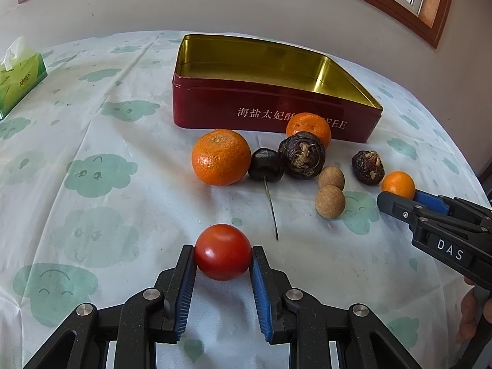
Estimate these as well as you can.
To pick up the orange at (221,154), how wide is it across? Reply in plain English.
About 0.041 m across.
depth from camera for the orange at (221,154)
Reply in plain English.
It's about 0.144 m away.
